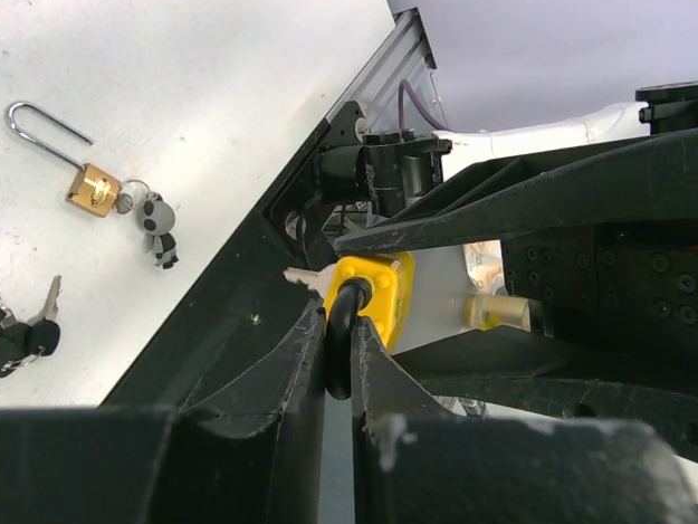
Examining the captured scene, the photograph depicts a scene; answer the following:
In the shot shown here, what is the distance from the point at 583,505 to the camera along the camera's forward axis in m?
0.030

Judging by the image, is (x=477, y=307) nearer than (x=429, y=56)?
No

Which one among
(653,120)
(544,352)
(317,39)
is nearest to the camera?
(544,352)

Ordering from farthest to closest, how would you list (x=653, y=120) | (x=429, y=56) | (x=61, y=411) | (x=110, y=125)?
(x=429, y=56), (x=653, y=120), (x=110, y=125), (x=61, y=411)

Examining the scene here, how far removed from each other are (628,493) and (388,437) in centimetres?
1.6

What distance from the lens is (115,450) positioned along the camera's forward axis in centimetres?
3.2

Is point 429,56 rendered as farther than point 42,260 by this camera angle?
Yes

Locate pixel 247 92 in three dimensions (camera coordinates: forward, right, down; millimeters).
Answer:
(456, -95, -159)

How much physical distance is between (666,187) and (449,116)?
705 mm

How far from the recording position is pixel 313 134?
0.535 m

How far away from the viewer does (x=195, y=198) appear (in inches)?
16.50

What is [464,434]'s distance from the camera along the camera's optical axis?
0.107ft

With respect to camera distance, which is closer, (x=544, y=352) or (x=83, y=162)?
(x=544, y=352)

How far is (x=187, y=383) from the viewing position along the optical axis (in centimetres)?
42.2

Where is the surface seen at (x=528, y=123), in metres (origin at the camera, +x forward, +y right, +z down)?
(0.737, 0.276, -0.212)

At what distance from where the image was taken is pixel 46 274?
12.93 inches

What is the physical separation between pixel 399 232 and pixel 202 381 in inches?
12.93

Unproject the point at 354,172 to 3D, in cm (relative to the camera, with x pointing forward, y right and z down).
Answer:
(48.9, 0.6, -9.0)

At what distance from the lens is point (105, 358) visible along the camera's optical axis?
365 mm

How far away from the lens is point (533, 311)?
203 mm

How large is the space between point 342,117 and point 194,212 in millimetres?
224

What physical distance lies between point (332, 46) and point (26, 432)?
577mm

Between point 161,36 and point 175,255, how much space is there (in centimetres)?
17.4
